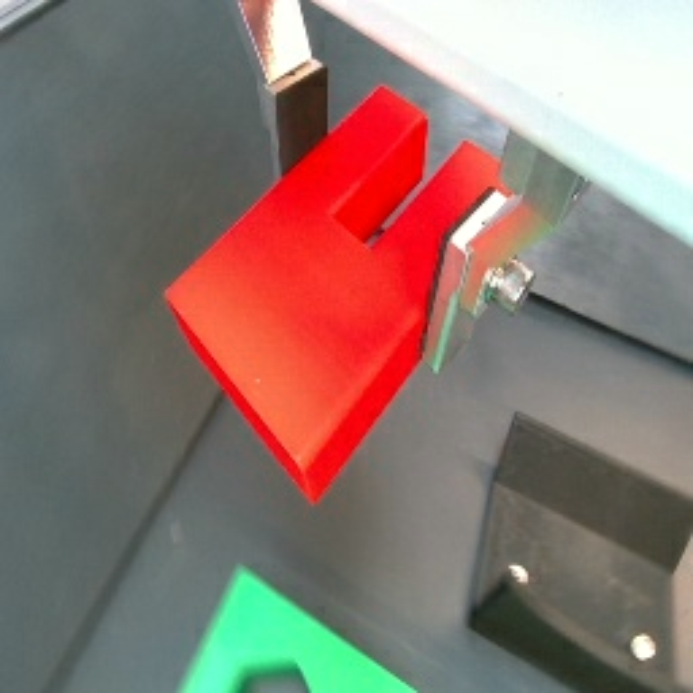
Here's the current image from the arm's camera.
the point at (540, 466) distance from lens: 29.0 centimetres
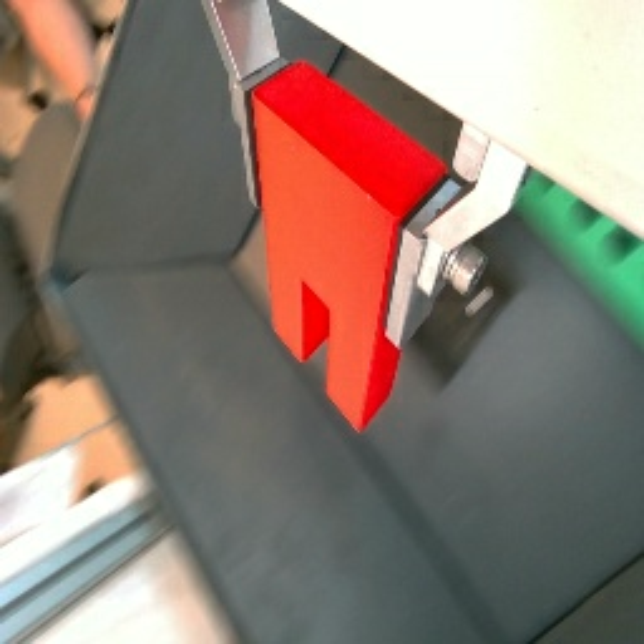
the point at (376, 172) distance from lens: 11.7 centimetres
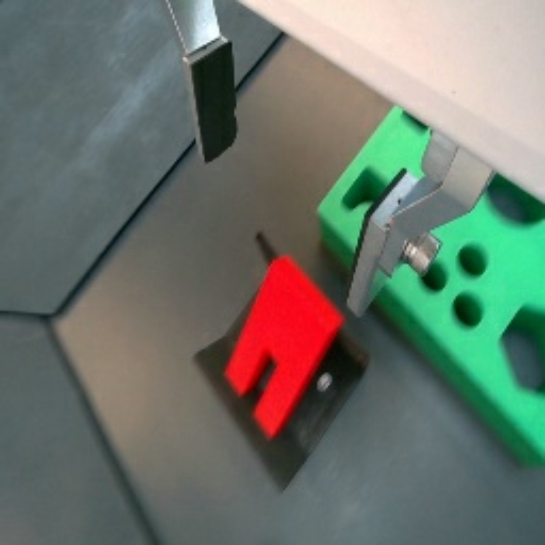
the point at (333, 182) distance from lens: 36.6 centimetres
